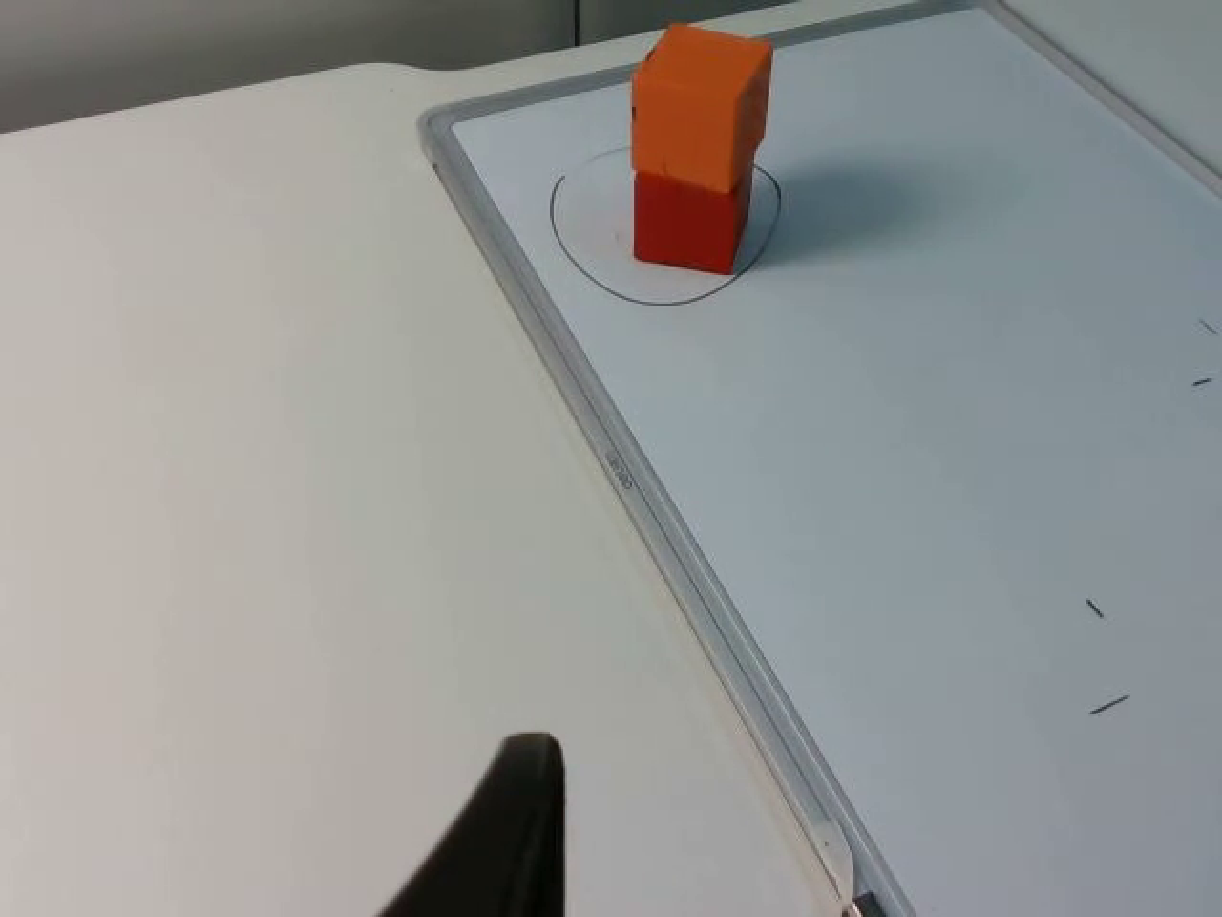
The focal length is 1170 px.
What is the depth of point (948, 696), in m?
0.434
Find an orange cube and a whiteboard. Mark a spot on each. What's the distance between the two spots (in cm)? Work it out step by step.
Orange cube: pixel (701, 85), depth ≈ 51.6 cm
Whiteboard: pixel (930, 440), depth ≈ 51.7 cm
Difference across the image ≈ 18.6 cm
Depth difference = 51.7 - 51.6 = 0.1 cm
Distance = sqrt(difference across the image^2 + depth difference^2) = sqrt(18.6^2 + 0.1^2) = 18.6 cm
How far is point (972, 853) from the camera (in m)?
0.395
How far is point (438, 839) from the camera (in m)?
0.401
